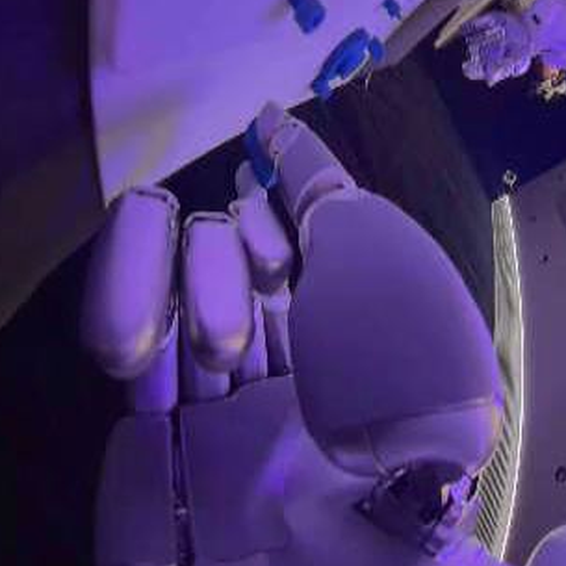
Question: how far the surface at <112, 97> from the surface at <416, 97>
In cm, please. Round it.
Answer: 197

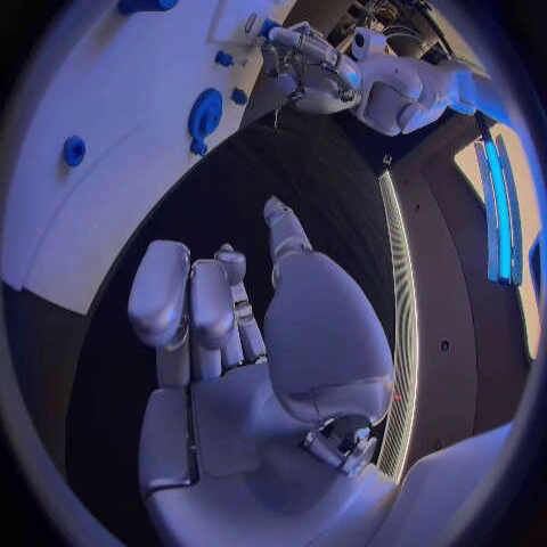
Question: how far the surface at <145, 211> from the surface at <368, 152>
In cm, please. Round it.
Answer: 297

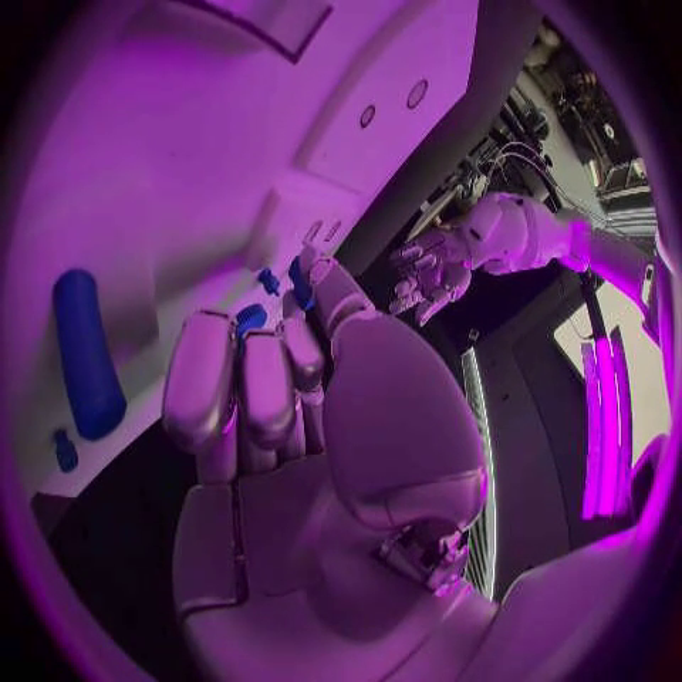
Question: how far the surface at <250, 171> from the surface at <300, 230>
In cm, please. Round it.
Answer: 7

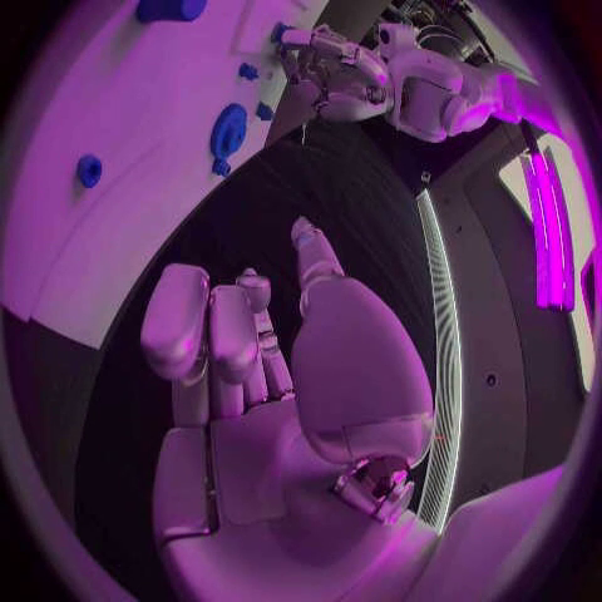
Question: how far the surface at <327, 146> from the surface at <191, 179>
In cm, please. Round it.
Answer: 135

